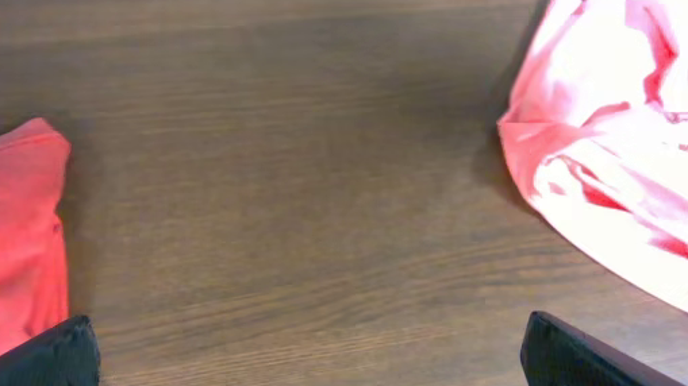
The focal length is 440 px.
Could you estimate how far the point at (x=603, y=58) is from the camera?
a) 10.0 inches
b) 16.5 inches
b
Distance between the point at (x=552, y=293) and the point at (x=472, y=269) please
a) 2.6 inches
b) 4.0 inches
a
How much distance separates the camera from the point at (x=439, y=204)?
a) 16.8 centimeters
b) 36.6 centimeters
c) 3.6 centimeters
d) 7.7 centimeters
b
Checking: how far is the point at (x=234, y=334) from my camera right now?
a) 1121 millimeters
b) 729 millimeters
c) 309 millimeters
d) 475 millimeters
c
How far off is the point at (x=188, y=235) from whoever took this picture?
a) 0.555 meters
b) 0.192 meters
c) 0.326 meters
c
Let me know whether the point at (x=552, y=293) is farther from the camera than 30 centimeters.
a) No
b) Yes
b
